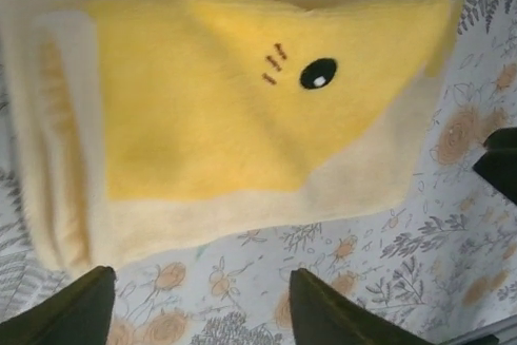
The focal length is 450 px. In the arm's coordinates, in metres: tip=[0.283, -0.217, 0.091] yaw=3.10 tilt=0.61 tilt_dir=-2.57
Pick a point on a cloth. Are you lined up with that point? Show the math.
Cloth: pixel (226, 149)
Where the gripper would land if it went straight down: (127, 193)
Gap right in the picture ≈ 0.049 m
Gap up in the picture ≈ 0.012 m
Picture right, in the arm's axes = (cos(yaw), sin(yaw)) = (cos(3.10), sin(3.10)) = (-0.999, 0.042)
Picture up, in the arm's axes = (-sin(yaw), cos(yaw)) = (-0.042, -0.999)
Move = gap right * picture right + gap up * picture up = 0.049 * (-0.999, 0.042) + 0.012 * (-0.042, -0.999) = (-0.049, -0.010) m
Target = tip + move = (0.283, -0.217) + (-0.049, -0.010) = (0.234, -0.227) m
Distance to move = sqrt((-0.049)^2 + (-0.010)^2) = 0.050 m
Lined up (within 0.02 m)? 0.050 >= 0.02, so no
